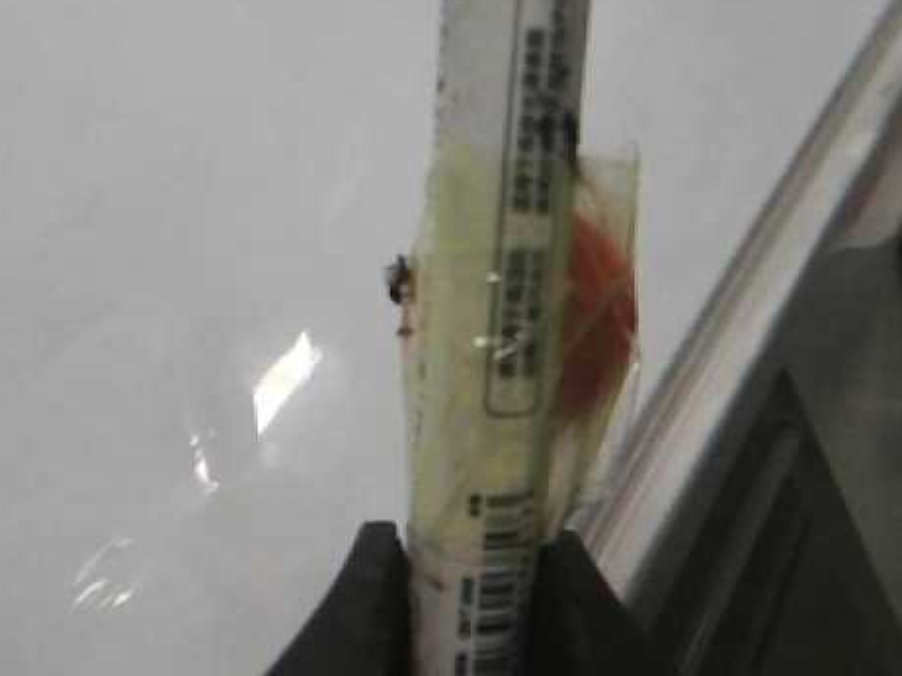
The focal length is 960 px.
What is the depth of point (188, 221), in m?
0.21
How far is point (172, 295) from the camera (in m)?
0.20
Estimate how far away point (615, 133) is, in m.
0.25
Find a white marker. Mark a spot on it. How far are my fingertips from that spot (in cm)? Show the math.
Where the fingertips would meet: at (467, 598), depth ≈ 11.6 cm
White marker: at (494, 241), depth ≈ 9.2 cm
Ahead = object depth - fingertip depth = 9.2 - 11.6 = -2.4 cm
Right of the fingertips ≈ 0.3 cm
Down from the fingertips ≈ -4.1 cm
Straight-line distance = sqrt(ahead^2 + right^2 + down^2) = sqrt((-2.4)^2 + 0.3^2 + (-4.1)^2) = 4.8 cm
